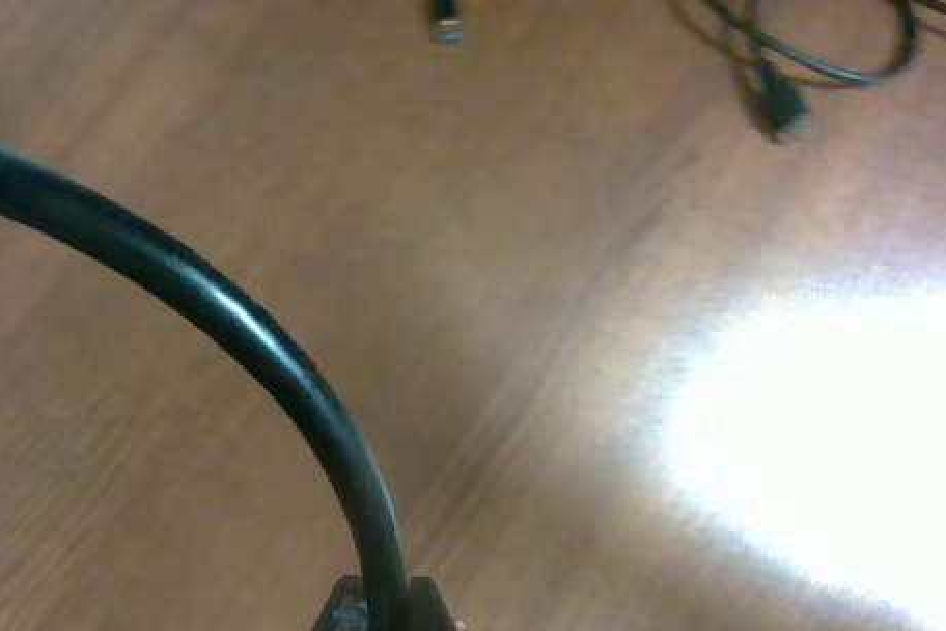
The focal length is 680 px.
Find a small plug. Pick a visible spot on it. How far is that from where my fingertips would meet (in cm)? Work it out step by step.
Where the fingertips would meet: at (392, 614), depth ≈ 9.5 cm
Small plug: at (781, 104), depth ≈ 42.1 cm
Ahead = object depth - fingertip depth = 42.1 - 9.5 = 32.6 cm
Right of the fingertips ≈ 24.1 cm
Down from the fingertips ≈ -20.4 cm
Total distance = sqrt(ahead^2 + right^2 + down^2) = sqrt(32.6^2 + 24.1^2 + (-20.4)^2) = 45.4 cm
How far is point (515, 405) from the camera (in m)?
0.376
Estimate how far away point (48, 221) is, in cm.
6.9
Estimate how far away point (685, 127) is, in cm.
41.7
